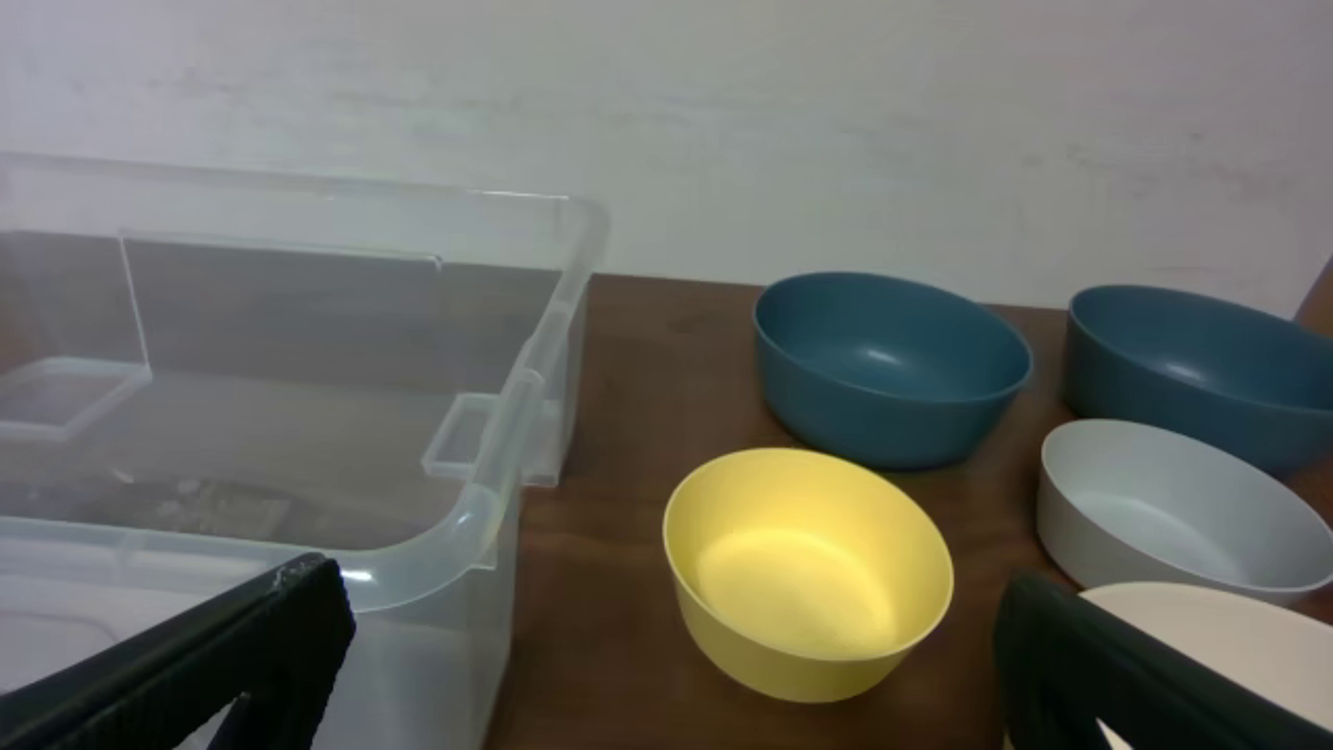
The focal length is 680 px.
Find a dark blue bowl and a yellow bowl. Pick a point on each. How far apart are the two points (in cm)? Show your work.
Dark blue bowl: pixel (896, 367), depth ≈ 48.8 cm
Yellow bowl: pixel (807, 553), depth ≈ 33.0 cm
Difference across the image ≈ 13.5 cm
Depth difference = 48.8 − 33.0 = 15.8 cm
Straight-line distance = √(difference across the image² + depth difference²) = √(13.5² + 15.8²) = 20.8 cm
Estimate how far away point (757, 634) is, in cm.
28.9
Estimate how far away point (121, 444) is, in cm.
36.4
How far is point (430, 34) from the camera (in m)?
0.511
